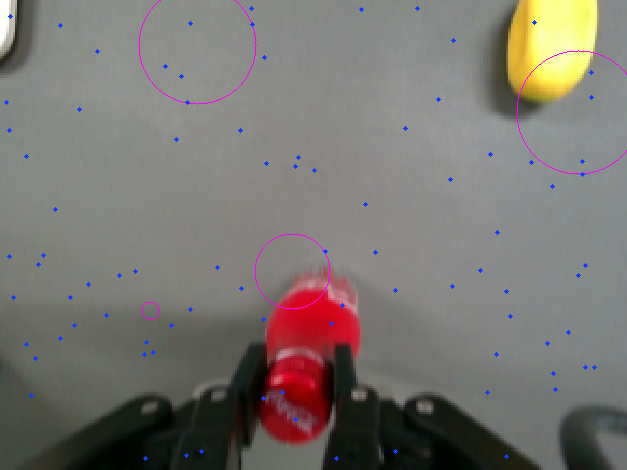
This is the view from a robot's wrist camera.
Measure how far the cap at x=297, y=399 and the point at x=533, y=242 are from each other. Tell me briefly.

approx 25.2 cm

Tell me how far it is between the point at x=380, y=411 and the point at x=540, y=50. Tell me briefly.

Roughly 25.5 cm.

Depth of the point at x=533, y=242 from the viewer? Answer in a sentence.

The point at x=533, y=242 sits about 29.8 cm away.

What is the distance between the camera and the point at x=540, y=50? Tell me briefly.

24.5 cm from the camera.

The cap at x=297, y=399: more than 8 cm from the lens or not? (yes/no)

yes

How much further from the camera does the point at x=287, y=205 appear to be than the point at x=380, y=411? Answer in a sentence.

The point at x=287, y=205 is 20.7 cm farther back.

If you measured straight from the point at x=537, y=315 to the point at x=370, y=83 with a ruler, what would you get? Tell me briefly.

About 23.0 cm apart.

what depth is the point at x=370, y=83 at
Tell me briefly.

30.0 cm or so.

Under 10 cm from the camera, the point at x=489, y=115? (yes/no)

no

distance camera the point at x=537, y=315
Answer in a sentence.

Its depth is about 30.2 cm.

